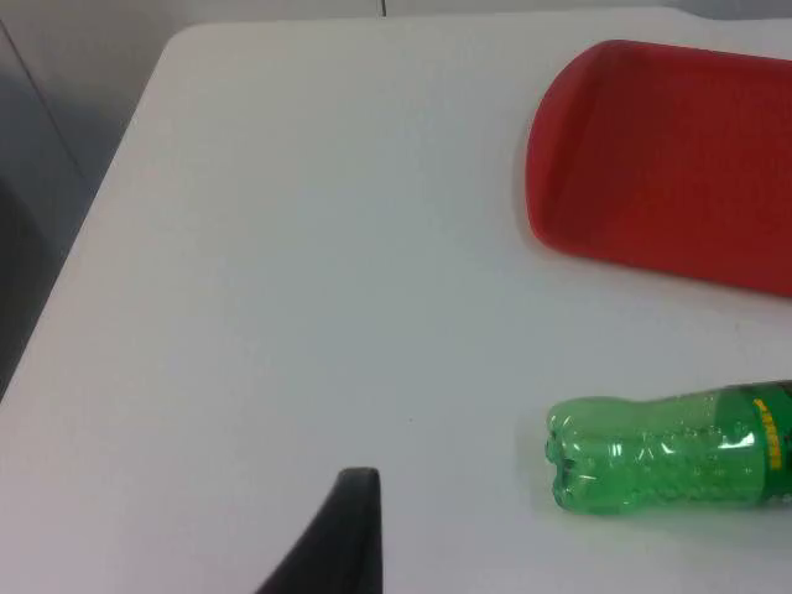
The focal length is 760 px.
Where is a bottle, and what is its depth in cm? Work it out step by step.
Location: (715, 446)
Edges: (667, 398), (674, 503)
Span in pixels = √((674 - 667)² + (503 - 398)²) = 105 px
Physical span ≈ 5.5 cm
Depth = focal length · physical span / span in pixels = 760 · 5.5 / 105 = 39.8 cm
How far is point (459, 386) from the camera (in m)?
0.463
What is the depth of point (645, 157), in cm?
57.6
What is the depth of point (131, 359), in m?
0.494
